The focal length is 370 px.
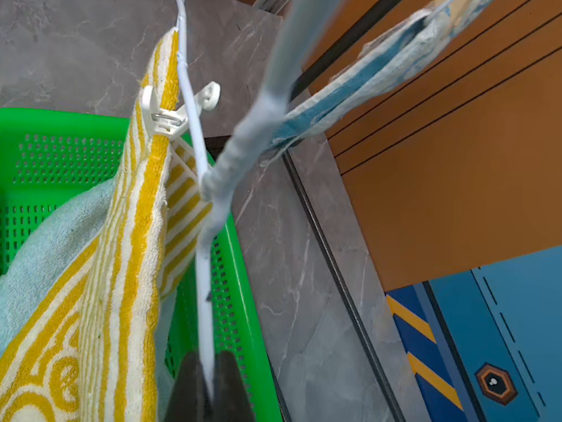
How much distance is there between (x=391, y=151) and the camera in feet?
2.219

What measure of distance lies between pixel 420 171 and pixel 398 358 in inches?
10.83

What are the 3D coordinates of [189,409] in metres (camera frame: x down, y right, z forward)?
(0.036, -0.019, 0.078)

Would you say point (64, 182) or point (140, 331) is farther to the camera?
point (64, 182)

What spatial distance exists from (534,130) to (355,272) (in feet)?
1.005

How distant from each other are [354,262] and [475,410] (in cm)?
23.5

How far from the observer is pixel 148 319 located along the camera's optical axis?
147mm

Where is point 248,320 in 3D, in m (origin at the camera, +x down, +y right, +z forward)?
(0.095, -0.035, 0.375)

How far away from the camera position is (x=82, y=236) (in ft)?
1.095

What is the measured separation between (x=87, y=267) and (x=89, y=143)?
112mm

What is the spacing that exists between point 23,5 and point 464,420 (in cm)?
81.7

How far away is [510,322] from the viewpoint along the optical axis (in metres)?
0.585

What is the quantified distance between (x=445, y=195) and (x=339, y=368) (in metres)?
0.285

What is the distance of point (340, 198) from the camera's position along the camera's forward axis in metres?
0.718

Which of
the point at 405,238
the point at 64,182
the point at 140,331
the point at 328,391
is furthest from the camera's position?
the point at 405,238

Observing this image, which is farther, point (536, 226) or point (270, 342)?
point (536, 226)

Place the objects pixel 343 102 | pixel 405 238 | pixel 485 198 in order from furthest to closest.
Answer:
pixel 405 238, pixel 485 198, pixel 343 102

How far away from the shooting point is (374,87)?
0.297 m

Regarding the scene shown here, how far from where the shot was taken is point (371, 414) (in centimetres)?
58.1

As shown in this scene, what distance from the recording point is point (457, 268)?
62.4 cm

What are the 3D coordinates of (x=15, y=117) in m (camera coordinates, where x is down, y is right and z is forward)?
(-0.074, -0.229, 0.279)

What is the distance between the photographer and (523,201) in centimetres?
56.0

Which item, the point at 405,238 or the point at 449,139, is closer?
the point at 449,139
